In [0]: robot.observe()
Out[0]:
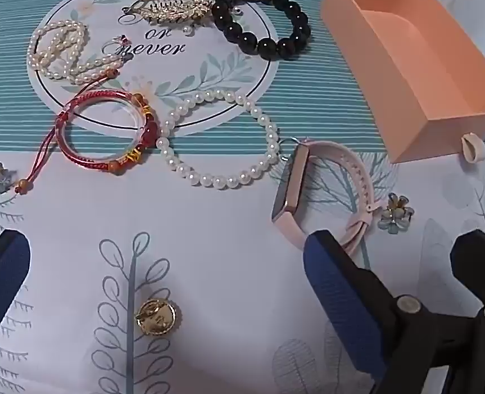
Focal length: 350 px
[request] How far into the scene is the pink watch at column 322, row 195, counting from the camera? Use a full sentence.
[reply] In this image, the depth of the pink watch at column 322, row 195 is roughly 20.7 cm.
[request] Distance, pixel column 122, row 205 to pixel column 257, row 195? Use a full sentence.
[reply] A straight line from pixel column 122, row 205 to pixel column 257, row 195 would be 7.7 cm long.
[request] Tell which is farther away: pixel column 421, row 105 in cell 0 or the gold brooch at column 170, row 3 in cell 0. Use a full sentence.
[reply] From the camera's viewpoint, the farther of pixel column 421, row 105 in cell 0 and the gold brooch at column 170, row 3 in cell 0 is the gold brooch at column 170, row 3 in cell 0.
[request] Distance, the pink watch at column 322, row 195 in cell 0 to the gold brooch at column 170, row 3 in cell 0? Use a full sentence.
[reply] Measured in 3D, the distance from the pink watch at column 322, row 195 in cell 0 to the gold brooch at column 170, row 3 in cell 0 is 20.8 cm.
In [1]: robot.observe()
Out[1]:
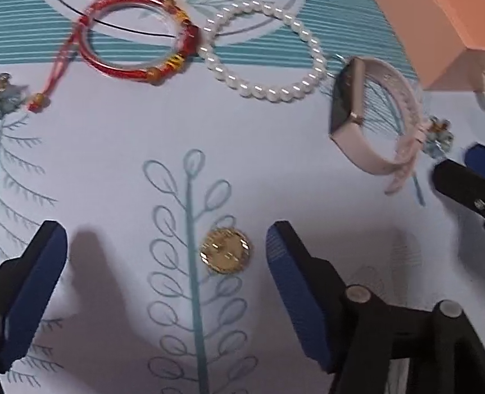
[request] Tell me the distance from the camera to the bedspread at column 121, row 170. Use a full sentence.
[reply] Seen from the camera, the bedspread at column 121, row 170 lies at a depth of 13.9 cm.
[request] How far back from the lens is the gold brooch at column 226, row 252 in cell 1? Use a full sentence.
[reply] As far as I can tell, the gold brooch at column 226, row 252 in cell 1 is 14.2 cm from the camera.
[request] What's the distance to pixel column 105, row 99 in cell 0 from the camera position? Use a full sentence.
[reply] The range from the camera to pixel column 105, row 99 in cell 0 is 21.0 cm.
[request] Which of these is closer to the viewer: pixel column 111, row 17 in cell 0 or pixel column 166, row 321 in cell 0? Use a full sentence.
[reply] The nearer to the camera, of pixel column 111, row 17 in cell 0 and pixel column 166, row 321 in cell 0, is pixel column 166, row 321 in cell 0.
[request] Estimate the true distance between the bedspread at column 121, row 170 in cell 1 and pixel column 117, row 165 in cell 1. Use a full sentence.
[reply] The straight-line distance between the bedspread at column 121, row 170 in cell 1 and pixel column 117, row 165 in cell 1 is 0.3 cm.
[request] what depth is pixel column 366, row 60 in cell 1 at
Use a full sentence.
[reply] From where the picture was taken, pixel column 366, row 60 in cell 1 is about 17.5 cm away.
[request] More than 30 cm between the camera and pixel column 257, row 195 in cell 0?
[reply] No.
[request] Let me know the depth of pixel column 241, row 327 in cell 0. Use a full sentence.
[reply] Seen from the camera, pixel column 241, row 327 in cell 0 lies at a depth of 16.8 cm.
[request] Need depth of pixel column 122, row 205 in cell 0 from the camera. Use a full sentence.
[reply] Measured from the camera, pixel column 122, row 205 in cell 0 is 18.3 cm away.
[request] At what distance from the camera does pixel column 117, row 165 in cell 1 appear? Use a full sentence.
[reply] The camera is separated from pixel column 117, row 165 in cell 1 by 14.0 cm.
